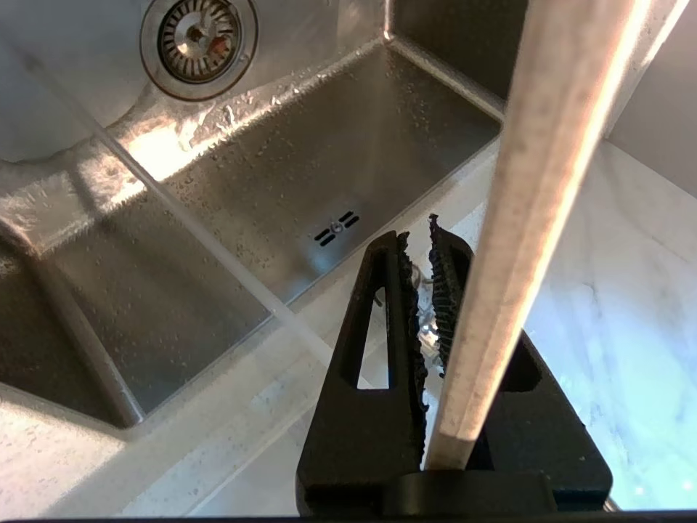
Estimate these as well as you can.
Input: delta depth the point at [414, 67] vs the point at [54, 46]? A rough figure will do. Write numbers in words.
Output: two hundred sixteen millimetres
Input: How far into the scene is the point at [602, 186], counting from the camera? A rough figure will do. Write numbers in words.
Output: six hundred nineteen millimetres
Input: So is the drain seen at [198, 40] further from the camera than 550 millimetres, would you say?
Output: no
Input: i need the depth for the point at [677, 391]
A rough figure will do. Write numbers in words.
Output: four hundred eighty-two millimetres
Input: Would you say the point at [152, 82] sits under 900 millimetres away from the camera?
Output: yes
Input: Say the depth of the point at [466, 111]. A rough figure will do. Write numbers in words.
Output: five hundred forty-seven millimetres
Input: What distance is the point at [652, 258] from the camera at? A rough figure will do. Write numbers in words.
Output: five hundred sixty-one millimetres
